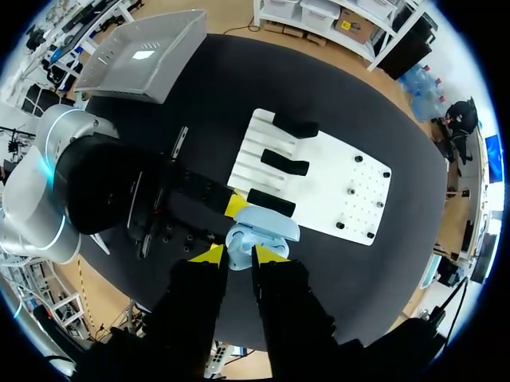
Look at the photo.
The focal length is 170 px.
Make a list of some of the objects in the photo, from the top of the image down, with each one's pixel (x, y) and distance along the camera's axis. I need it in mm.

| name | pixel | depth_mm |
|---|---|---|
| black plastic block | [300, 130] | 230 |
| black plastic block | [270, 157] | 233 |
| white perforated board | [343, 194] | 250 |
| black plastic block | [255, 196] | 232 |

